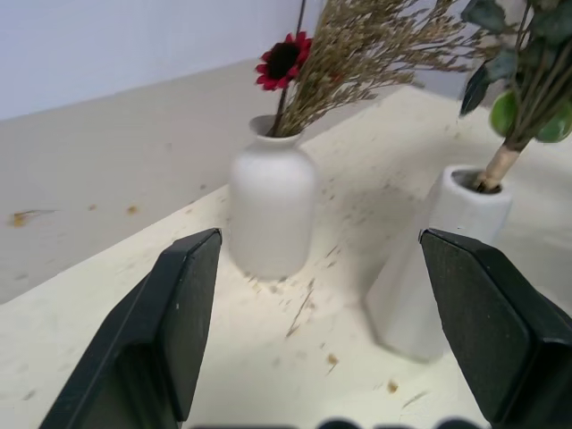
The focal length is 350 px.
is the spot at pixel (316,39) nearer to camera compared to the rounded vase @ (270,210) yep
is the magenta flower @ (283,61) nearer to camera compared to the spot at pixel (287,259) yep
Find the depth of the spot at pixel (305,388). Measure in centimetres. It's 24.1 centimetres away.
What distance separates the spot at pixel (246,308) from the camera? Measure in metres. About 0.289 metres from the camera.
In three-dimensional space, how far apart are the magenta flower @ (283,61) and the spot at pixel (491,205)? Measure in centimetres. It's about 15.6 centimetres.
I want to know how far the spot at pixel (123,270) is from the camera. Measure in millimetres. Roughly 308 millimetres.
